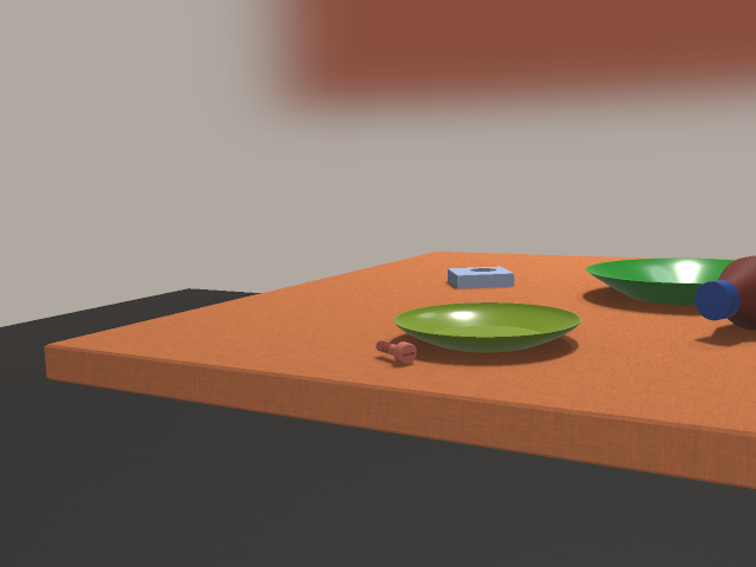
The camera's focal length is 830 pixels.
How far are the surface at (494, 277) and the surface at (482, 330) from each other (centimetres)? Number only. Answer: 25.4
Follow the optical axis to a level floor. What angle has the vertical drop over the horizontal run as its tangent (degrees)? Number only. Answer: 8
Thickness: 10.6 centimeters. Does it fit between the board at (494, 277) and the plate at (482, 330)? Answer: Yes
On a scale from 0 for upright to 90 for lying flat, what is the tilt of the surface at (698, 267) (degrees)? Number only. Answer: 57
